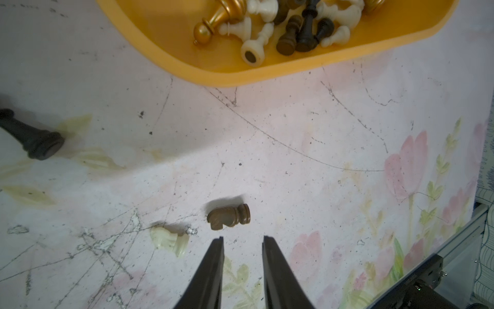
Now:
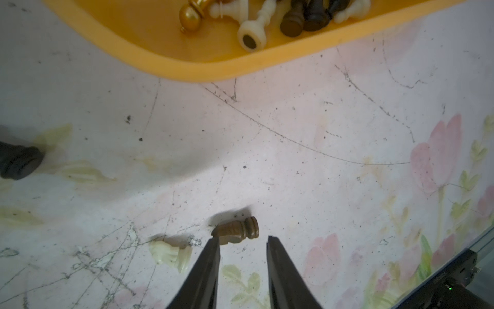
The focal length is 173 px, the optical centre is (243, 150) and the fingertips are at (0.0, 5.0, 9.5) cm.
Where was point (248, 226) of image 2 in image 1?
[241, 212]
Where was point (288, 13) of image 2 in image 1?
[283, 36]
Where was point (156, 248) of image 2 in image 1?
[156, 234]
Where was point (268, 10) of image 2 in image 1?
[267, 32]
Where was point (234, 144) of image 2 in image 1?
[231, 143]
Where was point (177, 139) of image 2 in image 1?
[183, 135]
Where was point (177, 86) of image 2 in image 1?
[186, 88]
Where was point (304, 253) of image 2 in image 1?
[289, 248]
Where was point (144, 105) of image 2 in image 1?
[157, 104]
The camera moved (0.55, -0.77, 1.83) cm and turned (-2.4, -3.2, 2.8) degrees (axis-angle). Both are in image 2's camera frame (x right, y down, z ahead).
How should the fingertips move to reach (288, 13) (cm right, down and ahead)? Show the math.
In image 1: (283, 36)
Lens distortion: small
With the camera's turn undone = (283, 36) rotated by (2.4, 3.2, -2.8) degrees = (289, 21)
Disparity in y = 21 - 13 = 8 px, too small to triangulate
Depth ≈ 11.8 cm
Right of the camera ≈ 3.1 cm
Down from the camera ≈ -8.8 cm
Offset = (right, down, depth) - fingertips = (3.1, -8.8, 11.8) - (0.0, 5.0, 9.5) = (3.1, -13.8, 2.3) cm
Between the fingers? no
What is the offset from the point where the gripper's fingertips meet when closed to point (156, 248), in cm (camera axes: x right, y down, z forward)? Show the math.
In image 1: (156, 234)
Lens distortion: small
With the camera's turn undone = (156, 234) rotated by (2.4, 3.2, -2.8) degrees = (173, 227)
Disparity in y = 227 - 248 = -21 px
Pixels from centre = 227 - 150 = 77 px
Depth = (focal length * move down - pixels from centre * move ahead) / disparity = (173 * (-0.77) - 77 * 1.83) / (-21) = (-133.21 - 140.91) / (-21) = -274.12 / (-21) = 13.1 cm
Right of the camera ≈ -6.7 cm
Down from the camera ≈ 7.0 cm
Offset = (right, down, depth) - fingertips = (-6.7, 7.0, 13.1) - (0.0, 5.0, 9.5) = (-6.7, 2.0, 3.6) cm
Between the fingers? no
